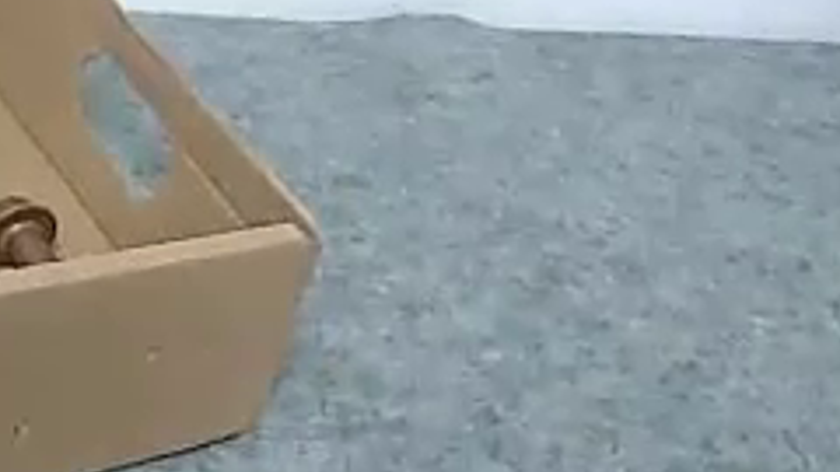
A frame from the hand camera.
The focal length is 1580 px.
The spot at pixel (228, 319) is 1.9 inches above the work surface.
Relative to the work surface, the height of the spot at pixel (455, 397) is 0.0 inches.
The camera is 11.4 inches above the work surface.
